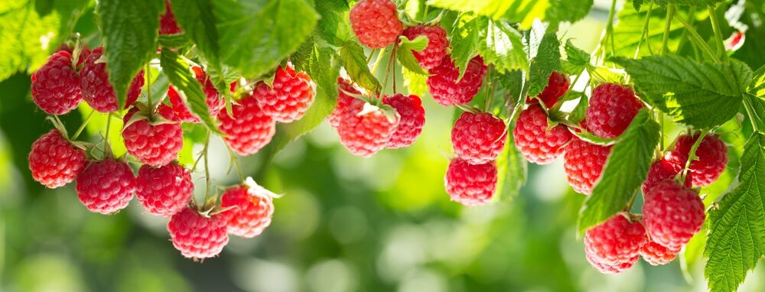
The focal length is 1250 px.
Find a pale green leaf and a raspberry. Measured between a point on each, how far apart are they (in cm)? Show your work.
Pale green leaf: at (622, 172), depth ≈ 39.9 cm
Raspberry: at (672, 214), depth ≈ 41.8 cm
Gap in the image plane ≈ 2.5 cm
Depth gap = 41.8 − 39.9 = 1.9 cm
Straight-line distance = √(gap in the image plane² + depth gap²) = √(2.5² + 1.9²) = 3.1 cm
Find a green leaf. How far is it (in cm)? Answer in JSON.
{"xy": [690, 87], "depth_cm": 41.9}
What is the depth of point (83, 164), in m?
0.49
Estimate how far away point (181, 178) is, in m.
0.48
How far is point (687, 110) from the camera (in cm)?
42.2
